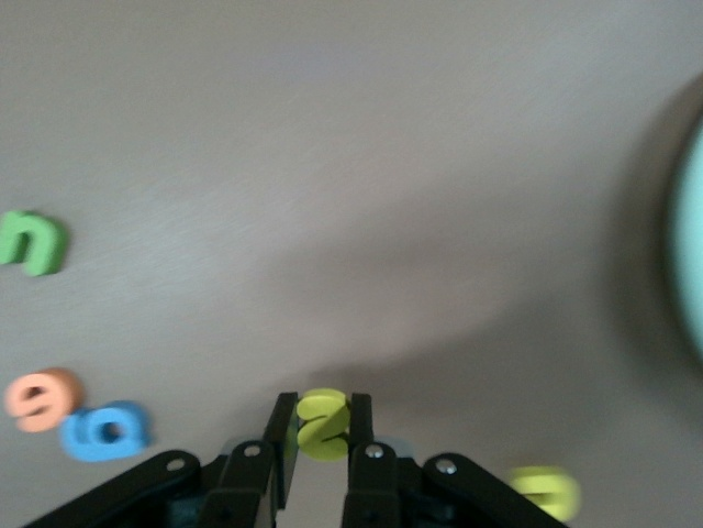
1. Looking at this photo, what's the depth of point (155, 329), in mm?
193 mm
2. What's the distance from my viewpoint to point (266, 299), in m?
0.193 m
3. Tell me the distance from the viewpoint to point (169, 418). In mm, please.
196 mm
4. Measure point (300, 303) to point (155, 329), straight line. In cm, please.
6.8 cm
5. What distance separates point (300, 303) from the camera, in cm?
19.4 cm
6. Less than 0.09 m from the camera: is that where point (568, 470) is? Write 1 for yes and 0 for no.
0
